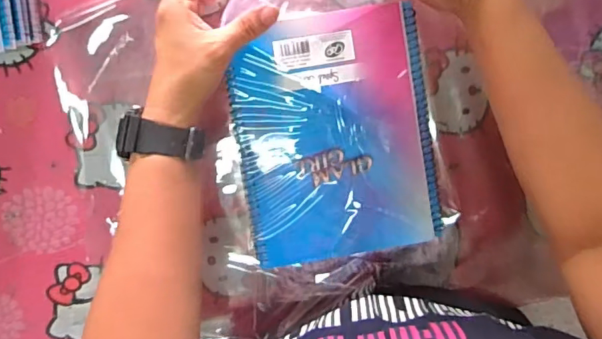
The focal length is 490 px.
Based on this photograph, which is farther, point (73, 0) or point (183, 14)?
point (73, 0)

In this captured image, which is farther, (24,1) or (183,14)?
(24,1)

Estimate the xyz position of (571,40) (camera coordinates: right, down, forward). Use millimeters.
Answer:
(257, -122, 441)

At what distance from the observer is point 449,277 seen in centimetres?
47.4

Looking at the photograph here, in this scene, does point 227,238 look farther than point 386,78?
Yes

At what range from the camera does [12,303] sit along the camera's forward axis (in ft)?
1.616

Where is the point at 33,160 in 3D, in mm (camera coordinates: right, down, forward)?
(-242, -10, 471)

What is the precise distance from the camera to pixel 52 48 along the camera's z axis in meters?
0.437

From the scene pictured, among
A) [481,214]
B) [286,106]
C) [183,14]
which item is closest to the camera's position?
[183,14]

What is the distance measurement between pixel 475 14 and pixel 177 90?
22.5cm

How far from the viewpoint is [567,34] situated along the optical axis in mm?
441

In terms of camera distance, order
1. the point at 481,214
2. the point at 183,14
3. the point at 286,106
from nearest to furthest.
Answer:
the point at 183,14 < the point at 286,106 < the point at 481,214

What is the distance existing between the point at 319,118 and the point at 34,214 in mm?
282

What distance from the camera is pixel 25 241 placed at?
18.99 inches

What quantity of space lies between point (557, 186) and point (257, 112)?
0.762ft

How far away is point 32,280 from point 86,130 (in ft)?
0.501

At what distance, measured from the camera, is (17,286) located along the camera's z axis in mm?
490

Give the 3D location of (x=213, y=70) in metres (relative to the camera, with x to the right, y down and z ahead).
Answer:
(-0.062, -0.073, 0.361)

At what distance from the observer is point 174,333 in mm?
365

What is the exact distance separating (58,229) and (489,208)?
40.6 cm

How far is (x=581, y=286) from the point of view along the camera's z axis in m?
0.325

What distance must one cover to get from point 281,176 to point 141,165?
109 millimetres

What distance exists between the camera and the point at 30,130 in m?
0.467
